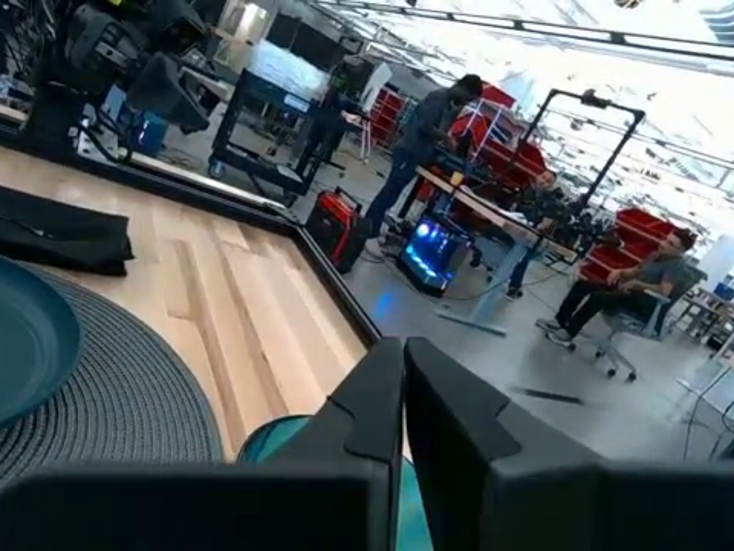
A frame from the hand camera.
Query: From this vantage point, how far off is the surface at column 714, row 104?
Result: around 3.67 m
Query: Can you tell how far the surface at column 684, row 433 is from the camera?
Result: around 3.12 m
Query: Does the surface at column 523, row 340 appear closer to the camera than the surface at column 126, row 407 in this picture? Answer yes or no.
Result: no
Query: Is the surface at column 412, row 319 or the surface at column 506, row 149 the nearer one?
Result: the surface at column 412, row 319
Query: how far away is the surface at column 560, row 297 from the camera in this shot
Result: around 3.62 m
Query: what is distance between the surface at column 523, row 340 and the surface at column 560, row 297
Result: around 0.57 m
